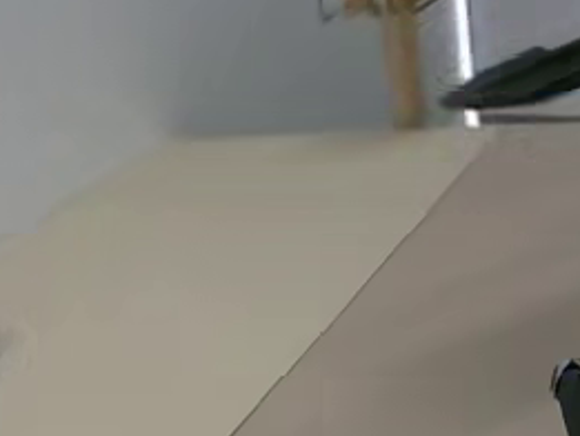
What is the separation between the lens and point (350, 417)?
0.430m

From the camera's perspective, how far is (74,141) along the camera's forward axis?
0.864 metres

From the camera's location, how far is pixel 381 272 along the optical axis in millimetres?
584

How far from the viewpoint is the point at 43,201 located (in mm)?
826

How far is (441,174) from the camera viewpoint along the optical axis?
0.745 metres

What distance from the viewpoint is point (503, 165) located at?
0.741m

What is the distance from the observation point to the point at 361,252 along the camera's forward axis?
621mm

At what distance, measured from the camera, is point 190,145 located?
0.969 m

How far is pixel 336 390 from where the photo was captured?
45.5 centimetres
